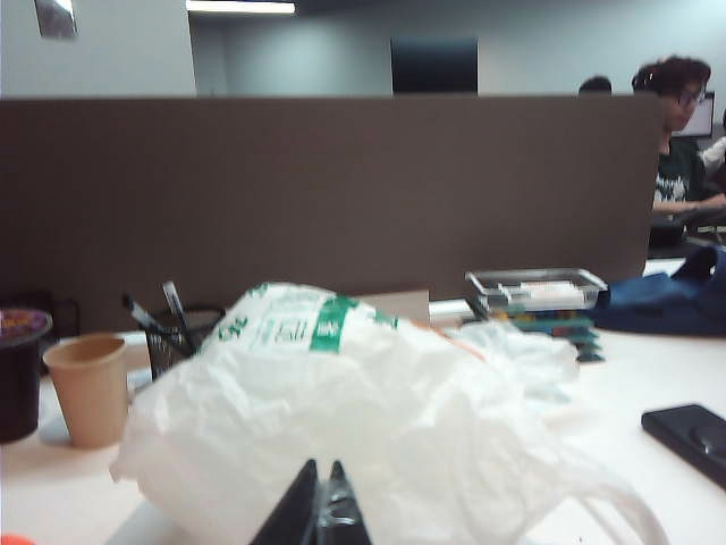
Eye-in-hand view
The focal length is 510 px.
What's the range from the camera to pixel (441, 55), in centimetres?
388.1 cm

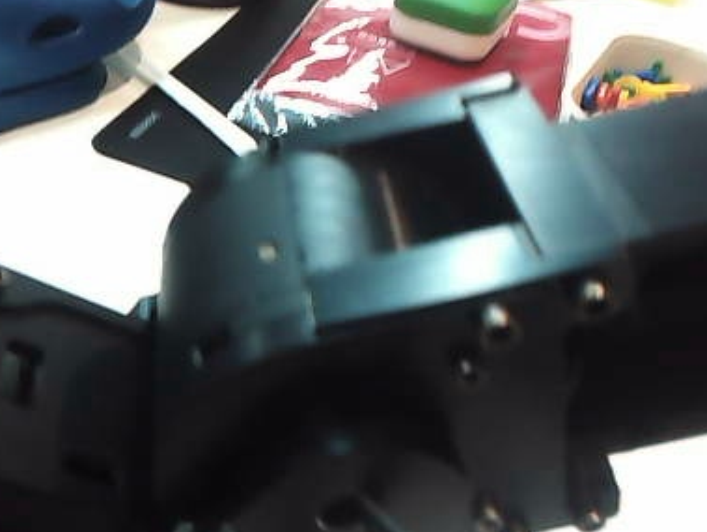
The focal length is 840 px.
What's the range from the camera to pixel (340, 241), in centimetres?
12.4 cm

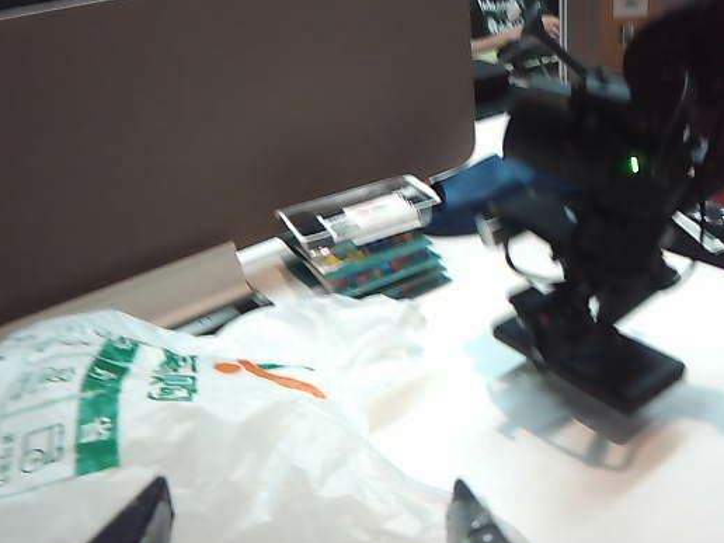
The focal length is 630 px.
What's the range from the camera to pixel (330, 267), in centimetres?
69.5 cm

